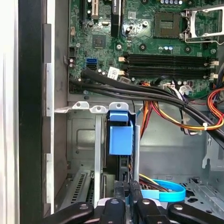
| closest to lens, the disk at [120, 140] or pixel [181, 124] | the disk at [120, 140] |
| closest to lens, pixel [121, 34] or pixel [123, 203] | pixel [123, 203] |
| closest to lens, pixel [24, 57] or pixel [205, 81] | pixel [24, 57] |
| viewer distance to pixel [18, 136] | 15.1 cm |
